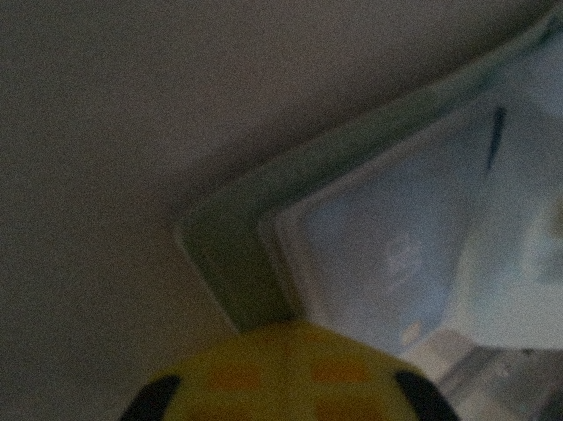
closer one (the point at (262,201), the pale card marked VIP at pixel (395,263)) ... The point at (262,201)
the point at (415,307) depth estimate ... 11cm
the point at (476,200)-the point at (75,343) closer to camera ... The point at (75,343)
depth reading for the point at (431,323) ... 12cm
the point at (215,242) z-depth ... 7cm
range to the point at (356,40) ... 7cm
